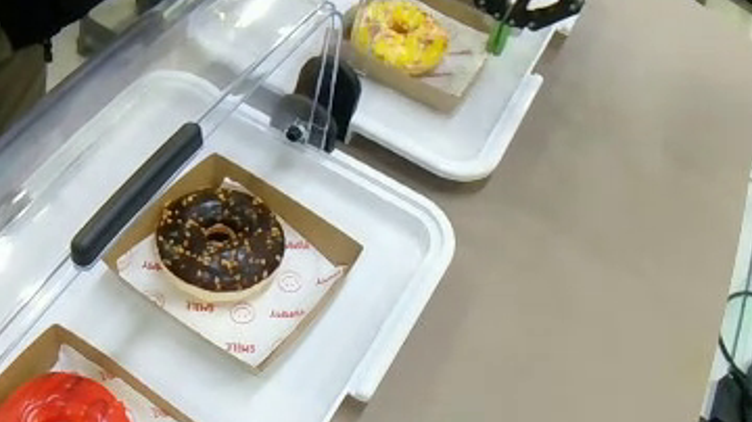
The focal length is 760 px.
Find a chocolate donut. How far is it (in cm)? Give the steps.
Pixel: (218, 237)
Opposite edges: (157, 244), (285, 244)
Size in the image = 285 - 157 = 128 px
True size ≈ 9.1 cm
Depth = focal length × true size / size in the image = 760 × 9.1 / 128 = 54.0 cm
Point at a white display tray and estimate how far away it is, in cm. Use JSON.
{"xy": [264, 418], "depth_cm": 50.0}
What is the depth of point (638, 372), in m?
0.587
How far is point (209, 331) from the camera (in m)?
0.521
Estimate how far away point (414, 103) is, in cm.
67.5
